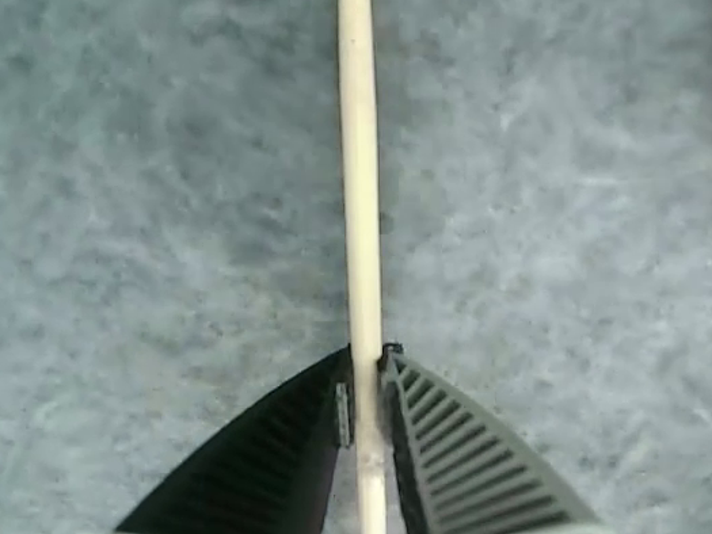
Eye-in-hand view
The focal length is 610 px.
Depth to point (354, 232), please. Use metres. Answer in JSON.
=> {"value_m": 0.121}
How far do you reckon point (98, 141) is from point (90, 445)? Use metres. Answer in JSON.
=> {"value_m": 0.086}
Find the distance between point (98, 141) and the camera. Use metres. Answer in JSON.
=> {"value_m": 0.121}
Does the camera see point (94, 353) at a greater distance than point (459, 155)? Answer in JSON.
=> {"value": true}
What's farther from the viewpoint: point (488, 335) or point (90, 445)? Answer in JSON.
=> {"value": "point (90, 445)"}
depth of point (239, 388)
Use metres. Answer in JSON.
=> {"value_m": 0.148}
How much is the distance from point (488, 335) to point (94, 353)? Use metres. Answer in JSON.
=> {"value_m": 0.092}
